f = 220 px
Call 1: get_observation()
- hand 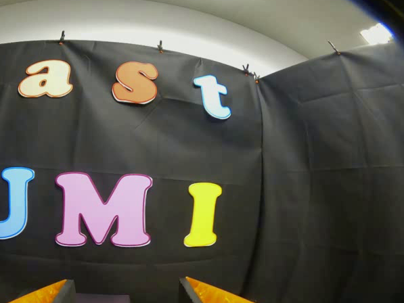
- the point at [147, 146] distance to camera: 86 centimetres
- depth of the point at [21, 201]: 57 centimetres
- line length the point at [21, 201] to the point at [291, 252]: 117 centimetres
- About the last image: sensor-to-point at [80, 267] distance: 60 centimetres
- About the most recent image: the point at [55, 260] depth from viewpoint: 56 centimetres
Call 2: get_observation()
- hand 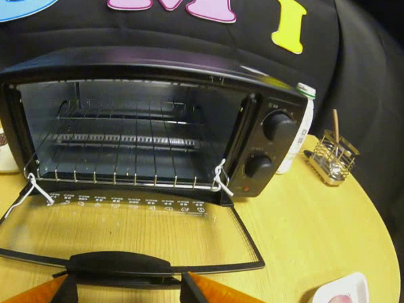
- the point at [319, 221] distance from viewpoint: 34 centimetres
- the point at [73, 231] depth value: 21 centimetres
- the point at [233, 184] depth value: 31 centimetres
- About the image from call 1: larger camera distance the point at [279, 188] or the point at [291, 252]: the point at [279, 188]
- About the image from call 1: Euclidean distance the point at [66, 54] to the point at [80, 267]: 108 centimetres
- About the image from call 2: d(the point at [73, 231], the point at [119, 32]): 56 centimetres
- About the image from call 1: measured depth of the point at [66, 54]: 82 centimetres
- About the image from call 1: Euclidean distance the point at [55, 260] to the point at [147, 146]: 62 centimetres
